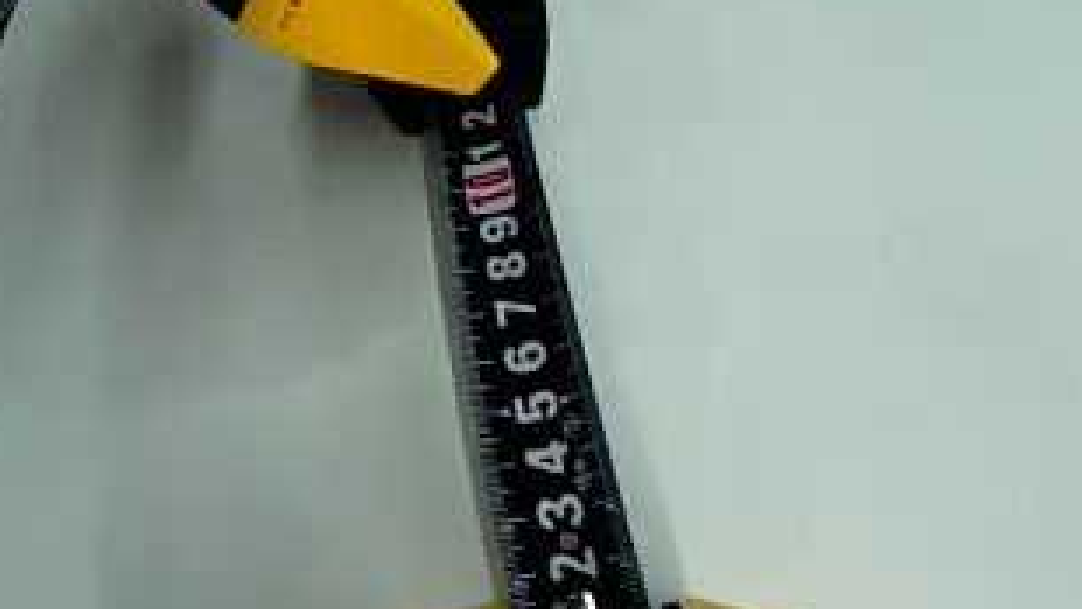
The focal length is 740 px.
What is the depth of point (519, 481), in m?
0.12
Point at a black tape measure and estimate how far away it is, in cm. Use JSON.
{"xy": [565, 558], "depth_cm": 11.5}
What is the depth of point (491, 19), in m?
0.14
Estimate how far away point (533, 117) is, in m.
0.18
